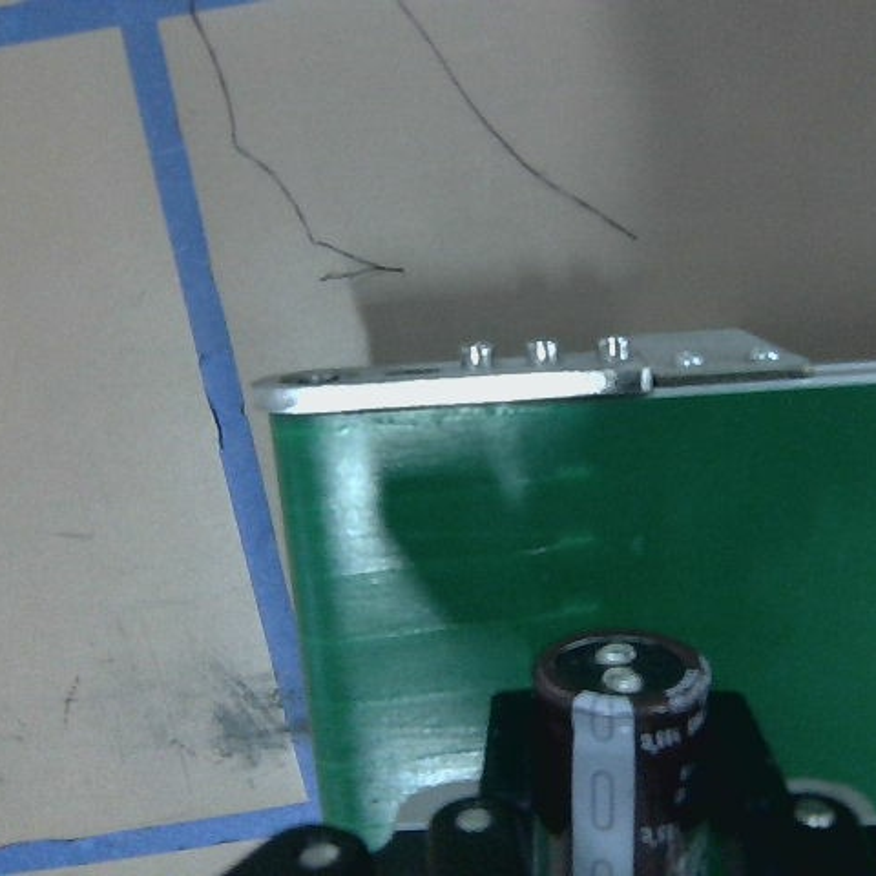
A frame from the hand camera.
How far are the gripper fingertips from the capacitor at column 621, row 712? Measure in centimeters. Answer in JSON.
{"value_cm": 3.4}
